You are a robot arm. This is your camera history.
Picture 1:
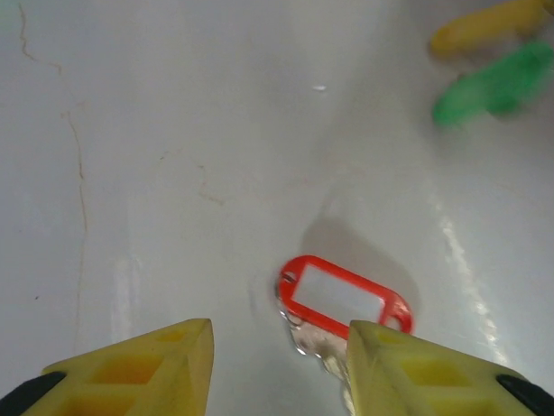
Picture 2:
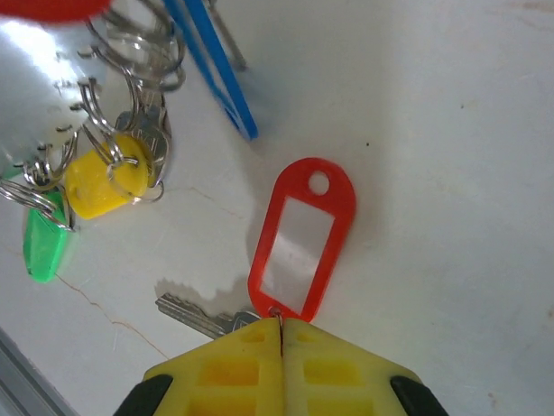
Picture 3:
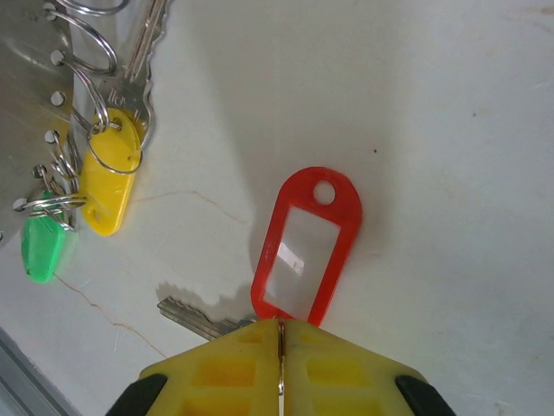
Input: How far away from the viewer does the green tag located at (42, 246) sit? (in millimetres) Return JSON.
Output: {"value_mm": 144}
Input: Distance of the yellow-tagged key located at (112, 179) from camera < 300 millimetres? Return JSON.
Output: {"value": true}
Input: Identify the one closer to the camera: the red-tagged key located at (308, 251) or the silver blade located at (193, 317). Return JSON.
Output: {"value": "red-tagged key"}
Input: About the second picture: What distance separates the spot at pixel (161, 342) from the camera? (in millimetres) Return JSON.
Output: {"value_mm": 131}
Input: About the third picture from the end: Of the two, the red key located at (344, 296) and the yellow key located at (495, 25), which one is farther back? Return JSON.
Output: {"value": "yellow key"}
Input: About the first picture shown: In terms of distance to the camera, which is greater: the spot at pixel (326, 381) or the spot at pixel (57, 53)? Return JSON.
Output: {"value": "spot at pixel (57, 53)"}
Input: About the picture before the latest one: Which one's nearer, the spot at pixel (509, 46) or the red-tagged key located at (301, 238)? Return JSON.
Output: {"value": "spot at pixel (509, 46)"}
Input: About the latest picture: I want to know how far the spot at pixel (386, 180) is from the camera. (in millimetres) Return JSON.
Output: {"value_mm": 80}
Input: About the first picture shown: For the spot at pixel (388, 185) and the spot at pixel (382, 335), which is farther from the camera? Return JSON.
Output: {"value": "spot at pixel (388, 185)"}
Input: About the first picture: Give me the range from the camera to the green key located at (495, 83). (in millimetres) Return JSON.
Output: {"value_mm": 138}
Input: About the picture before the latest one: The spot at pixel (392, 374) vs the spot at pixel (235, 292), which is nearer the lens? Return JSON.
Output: {"value": "spot at pixel (392, 374)"}
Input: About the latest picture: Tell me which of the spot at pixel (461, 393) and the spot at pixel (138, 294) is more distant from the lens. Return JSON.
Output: {"value": "spot at pixel (138, 294)"}
